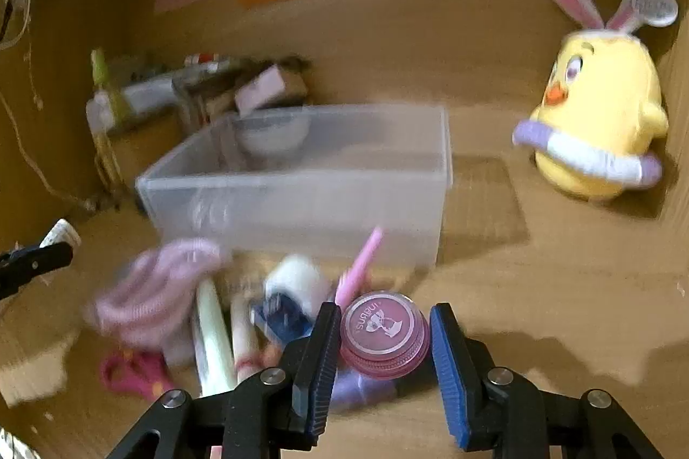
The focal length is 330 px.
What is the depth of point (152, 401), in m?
0.148
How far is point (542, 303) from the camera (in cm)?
20.7
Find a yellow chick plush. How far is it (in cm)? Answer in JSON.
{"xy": [600, 122], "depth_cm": 23.1}
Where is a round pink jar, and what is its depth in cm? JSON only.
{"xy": [385, 334], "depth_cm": 11.5}
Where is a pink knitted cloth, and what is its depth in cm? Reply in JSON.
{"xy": [157, 295], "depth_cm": 17.4}
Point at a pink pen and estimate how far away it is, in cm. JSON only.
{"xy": [360, 271], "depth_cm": 20.0}
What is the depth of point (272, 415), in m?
0.065
